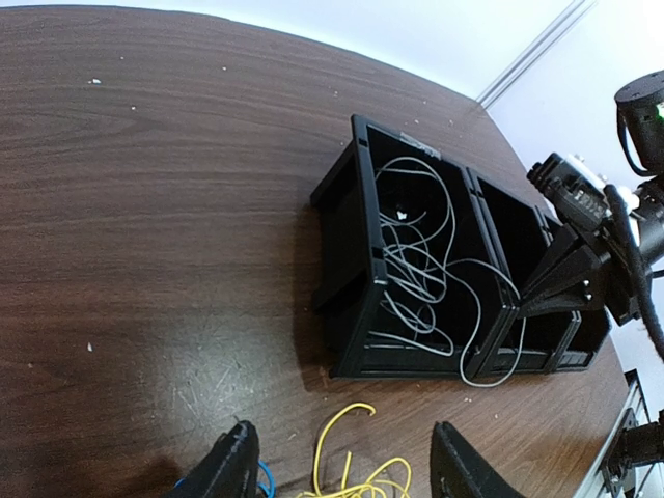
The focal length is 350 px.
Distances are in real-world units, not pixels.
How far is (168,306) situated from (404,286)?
0.181 metres

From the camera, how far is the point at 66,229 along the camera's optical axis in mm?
175

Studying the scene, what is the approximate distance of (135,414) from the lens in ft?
0.500

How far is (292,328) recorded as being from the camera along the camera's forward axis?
0.743 feet

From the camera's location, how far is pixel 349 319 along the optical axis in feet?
0.654

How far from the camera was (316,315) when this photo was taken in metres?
0.241

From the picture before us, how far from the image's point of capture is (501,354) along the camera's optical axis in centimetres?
25.2

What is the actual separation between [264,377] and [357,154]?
154 mm

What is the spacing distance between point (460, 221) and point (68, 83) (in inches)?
14.49

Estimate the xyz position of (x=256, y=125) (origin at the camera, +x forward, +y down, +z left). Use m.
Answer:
(0.305, -0.126, 0.079)

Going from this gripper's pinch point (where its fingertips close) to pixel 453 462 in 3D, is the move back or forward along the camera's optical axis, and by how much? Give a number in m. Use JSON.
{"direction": "back", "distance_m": 0.023}

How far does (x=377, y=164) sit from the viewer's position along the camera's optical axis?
276 mm

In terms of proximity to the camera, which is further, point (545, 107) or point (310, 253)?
point (545, 107)

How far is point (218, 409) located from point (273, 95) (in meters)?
0.306

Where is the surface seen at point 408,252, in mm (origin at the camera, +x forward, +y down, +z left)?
(311, -6, -61)

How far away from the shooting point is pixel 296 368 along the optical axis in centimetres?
21.4

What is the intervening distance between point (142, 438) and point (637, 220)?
340mm

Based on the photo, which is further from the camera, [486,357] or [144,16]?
[144,16]

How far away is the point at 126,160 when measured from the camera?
219 mm

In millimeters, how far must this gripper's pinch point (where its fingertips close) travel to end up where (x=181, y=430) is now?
118

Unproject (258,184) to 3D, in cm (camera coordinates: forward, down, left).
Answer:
(27.2, -6.0, 6.6)

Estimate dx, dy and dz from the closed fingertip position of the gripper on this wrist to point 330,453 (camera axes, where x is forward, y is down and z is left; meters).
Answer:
(0.102, 0.068, 0.008)

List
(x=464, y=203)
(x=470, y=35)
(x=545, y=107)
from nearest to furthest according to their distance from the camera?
(x=464, y=203) → (x=470, y=35) → (x=545, y=107)

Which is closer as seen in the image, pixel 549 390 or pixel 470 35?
pixel 549 390

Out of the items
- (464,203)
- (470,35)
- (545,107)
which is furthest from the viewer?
(545,107)

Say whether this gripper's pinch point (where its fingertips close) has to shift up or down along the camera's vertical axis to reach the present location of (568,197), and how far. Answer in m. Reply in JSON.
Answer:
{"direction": "up", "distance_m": 0.086}

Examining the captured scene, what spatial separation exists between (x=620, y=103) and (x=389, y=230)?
0.225 m
